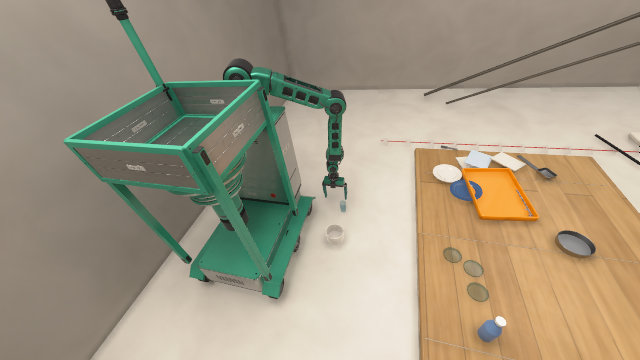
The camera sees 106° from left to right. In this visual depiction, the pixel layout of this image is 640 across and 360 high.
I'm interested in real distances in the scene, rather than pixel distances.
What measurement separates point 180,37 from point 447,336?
2.195 meters

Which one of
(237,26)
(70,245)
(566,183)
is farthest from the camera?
(237,26)

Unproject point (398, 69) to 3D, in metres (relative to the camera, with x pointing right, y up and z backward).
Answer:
(0.913, 1.285, -2.814)

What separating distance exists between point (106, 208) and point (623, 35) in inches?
163.07

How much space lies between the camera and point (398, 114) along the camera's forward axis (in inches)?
99.92

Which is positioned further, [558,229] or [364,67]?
[364,67]

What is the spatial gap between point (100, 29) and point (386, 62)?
2.535 meters

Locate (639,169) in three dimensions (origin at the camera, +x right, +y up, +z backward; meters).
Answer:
(2.164, 0.071, -1.639)

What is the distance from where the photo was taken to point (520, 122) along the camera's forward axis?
2.181 m

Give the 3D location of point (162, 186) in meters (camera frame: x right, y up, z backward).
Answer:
(-0.499, -0.021, -0.767)

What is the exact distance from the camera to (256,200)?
5.076 ft

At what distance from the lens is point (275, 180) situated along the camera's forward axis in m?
1.355

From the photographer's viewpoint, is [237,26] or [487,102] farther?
[487,102]

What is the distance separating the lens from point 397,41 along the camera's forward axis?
2.625m

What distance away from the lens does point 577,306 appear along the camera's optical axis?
1.074 metres

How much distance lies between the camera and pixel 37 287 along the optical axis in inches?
39.08

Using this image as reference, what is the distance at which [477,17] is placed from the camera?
2321 millimetres

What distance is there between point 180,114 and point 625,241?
7.630ft

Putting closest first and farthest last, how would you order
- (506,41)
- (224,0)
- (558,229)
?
(558,229)
(224,0)
(506,41)

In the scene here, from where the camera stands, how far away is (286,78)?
1144 mm

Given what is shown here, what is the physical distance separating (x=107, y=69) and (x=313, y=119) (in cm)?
179.5

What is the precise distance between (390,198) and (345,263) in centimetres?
59.1
